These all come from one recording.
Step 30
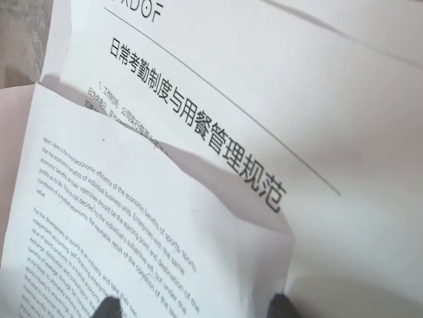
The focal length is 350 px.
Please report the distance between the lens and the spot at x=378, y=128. 3.1 in
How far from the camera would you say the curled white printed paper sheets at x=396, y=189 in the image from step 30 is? 3.0 in
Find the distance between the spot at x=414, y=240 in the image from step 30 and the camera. 2.9 in
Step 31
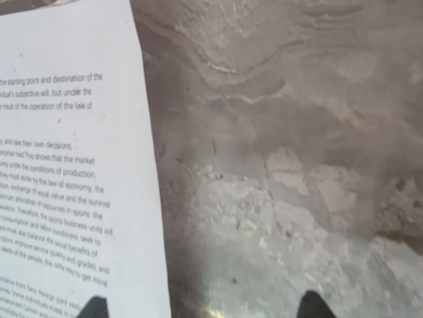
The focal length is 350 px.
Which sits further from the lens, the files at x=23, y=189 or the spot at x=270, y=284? The files at x=23, y=189
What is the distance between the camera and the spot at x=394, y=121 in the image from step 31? 4.3 in
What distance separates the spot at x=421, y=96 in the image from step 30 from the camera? 2.8 in
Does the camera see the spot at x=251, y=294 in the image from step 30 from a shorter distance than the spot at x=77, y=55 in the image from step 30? Yes
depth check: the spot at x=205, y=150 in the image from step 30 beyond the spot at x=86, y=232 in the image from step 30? No
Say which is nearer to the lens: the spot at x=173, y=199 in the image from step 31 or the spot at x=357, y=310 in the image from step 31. The spot at x=357, y=310 in the image from step 31
